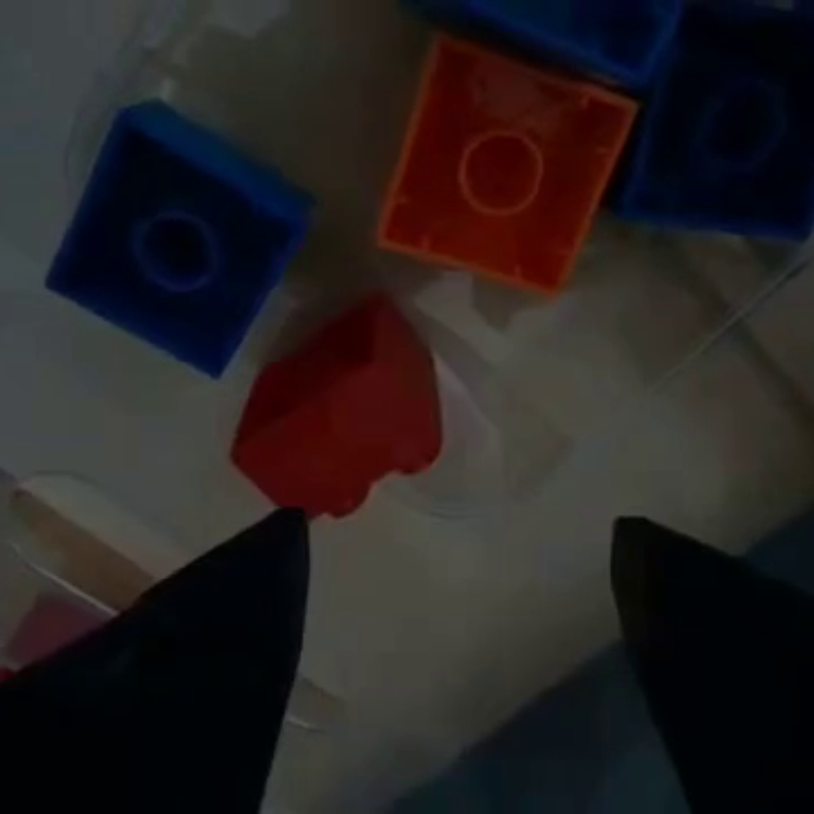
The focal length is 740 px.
Is the left half of the image free of the blue block seen at x=177, y=234?
no
After rotating the image 360 degrees, does the small red block seen at x=338, y=412 appear to the left of the orange block seen at x=509, y=159?
yes
After rotating the image 360 degrees, does the blue block seen at x=177, y=234 appear to the left of the orange block seen at x=509, y=159?
yes
Reading the photo row by row from the bottom, which of the small red block seen at x=338, y=412 or the blue block seen at x=177, y=234 would you reach first?
the small red block
